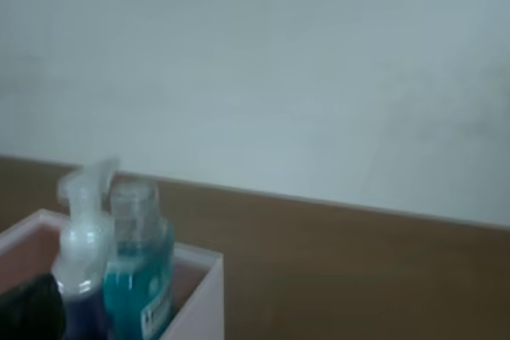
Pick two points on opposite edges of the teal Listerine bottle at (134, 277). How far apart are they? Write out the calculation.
Real size ≈ 4.6 cm
Endpoints: (105, 277), (170, 279)
Size in the image = √((170 - 105)² + (279 - 277)²) = 65 px
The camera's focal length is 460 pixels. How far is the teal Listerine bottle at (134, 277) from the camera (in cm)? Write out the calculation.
Distance = focal length · real size / size in the image = 460 · 4.6 / 65 = 32.6 cm
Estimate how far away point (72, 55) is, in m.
0.68
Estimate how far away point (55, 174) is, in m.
0.71
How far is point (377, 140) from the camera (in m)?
0.62
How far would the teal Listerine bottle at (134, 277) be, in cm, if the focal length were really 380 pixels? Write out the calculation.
Distance = focal length · real size / size in the image = 380 · 4.6 / 65 = 26.9 cm
